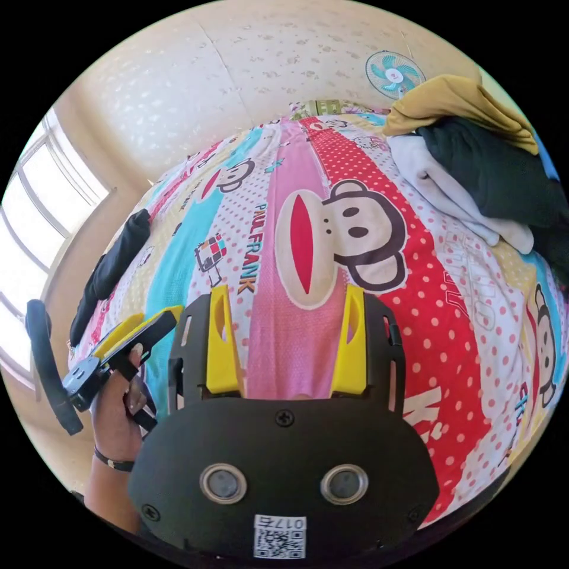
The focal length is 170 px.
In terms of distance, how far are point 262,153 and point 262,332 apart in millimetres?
617

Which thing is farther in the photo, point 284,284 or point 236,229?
point 236,229

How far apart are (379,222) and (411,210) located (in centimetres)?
6.5

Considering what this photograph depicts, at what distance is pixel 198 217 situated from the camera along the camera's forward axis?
35.3 centimetres

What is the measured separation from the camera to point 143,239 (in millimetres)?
416

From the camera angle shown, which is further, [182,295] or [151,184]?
[151,184]

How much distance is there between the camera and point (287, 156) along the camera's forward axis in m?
0.399

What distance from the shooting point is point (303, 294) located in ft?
0.596

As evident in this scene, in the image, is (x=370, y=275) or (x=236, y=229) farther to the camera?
(x=236, y=229)

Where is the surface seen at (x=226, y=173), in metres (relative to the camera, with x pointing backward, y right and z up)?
(-0.451, -0.194, 0.385)

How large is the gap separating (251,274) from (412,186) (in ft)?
1.029

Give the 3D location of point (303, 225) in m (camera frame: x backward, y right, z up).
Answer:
(-0.236, 0.029, 0.096)

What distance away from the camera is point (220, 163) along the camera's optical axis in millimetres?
548

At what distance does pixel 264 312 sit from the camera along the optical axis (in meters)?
0.183

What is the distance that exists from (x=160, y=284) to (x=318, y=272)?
11.62 inches

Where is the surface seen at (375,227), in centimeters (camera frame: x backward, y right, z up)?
(-19.4, 12.2, 8.4)

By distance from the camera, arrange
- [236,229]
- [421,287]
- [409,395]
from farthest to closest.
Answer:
[236,229]
[421,287]
[409,395]

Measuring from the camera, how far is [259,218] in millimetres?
279

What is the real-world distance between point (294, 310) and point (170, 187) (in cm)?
102.7

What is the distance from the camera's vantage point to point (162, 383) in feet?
0.544

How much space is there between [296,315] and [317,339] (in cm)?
3.4

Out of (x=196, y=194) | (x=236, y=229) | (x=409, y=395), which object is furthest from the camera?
(x=196, y=194)

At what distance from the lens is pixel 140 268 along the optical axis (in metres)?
0.342
